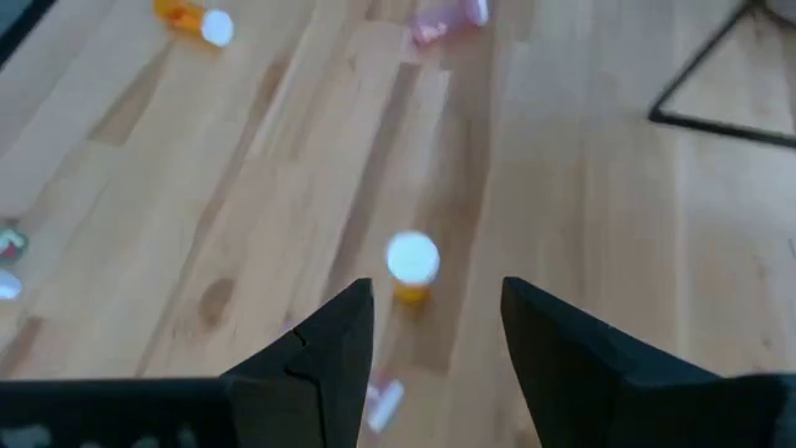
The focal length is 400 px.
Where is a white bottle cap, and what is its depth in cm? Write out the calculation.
Pixel: (217, 23)
Edges: (202, 28), (233, 28)
Size in the image = 233 - 202 = 31 px
True size ~ 2.4 cm
Depth = focal length * true size / size in the image = 400 * 2.4 / 31 = 31.0 cm
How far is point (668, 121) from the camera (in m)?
0.31
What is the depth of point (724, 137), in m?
0.30
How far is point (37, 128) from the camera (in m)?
0.30
